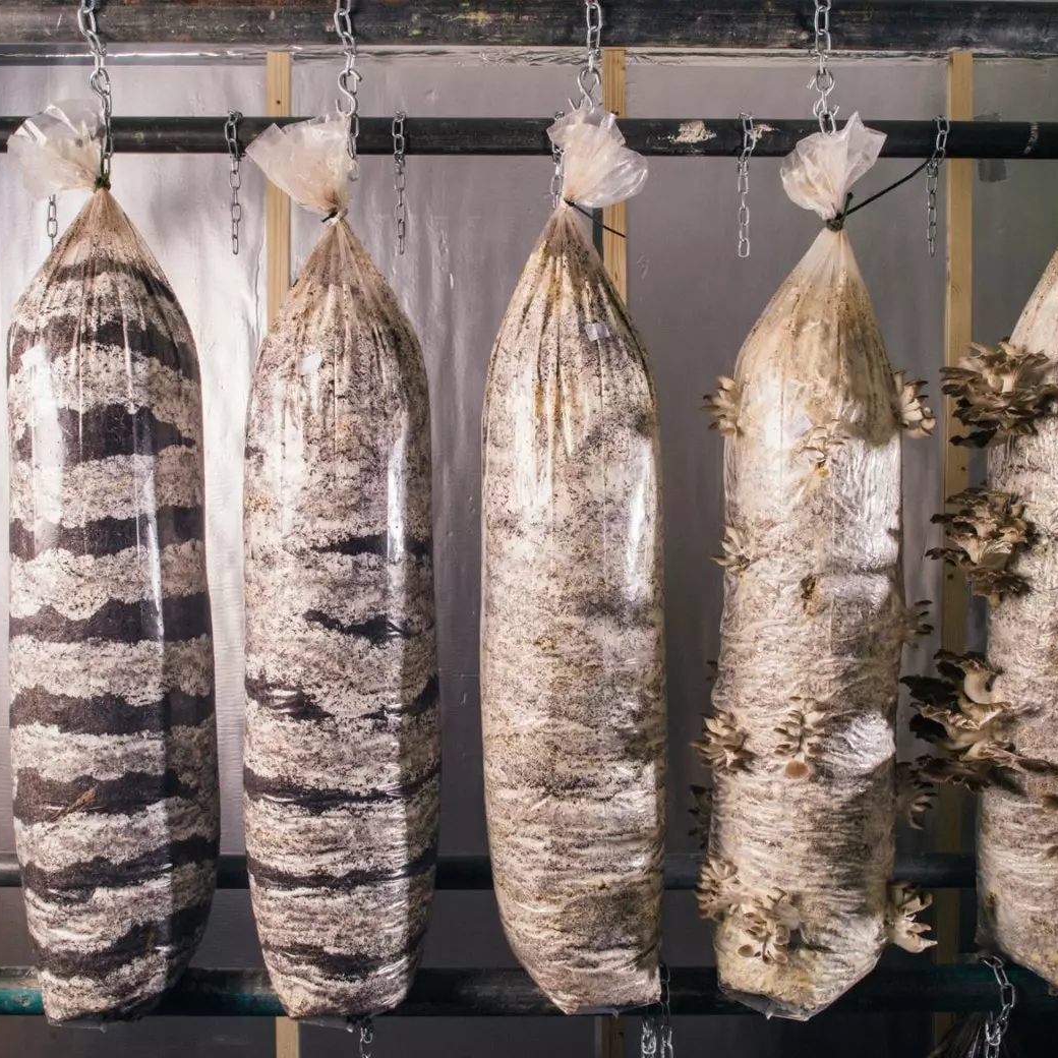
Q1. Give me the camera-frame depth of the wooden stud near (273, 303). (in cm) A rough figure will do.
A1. 138 centimeters.

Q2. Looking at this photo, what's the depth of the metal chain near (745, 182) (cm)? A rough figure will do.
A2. 93 centimeters.

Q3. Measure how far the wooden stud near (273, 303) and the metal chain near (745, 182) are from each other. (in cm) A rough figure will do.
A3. 70 centimeters.

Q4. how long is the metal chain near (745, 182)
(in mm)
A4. 132 millimeters.

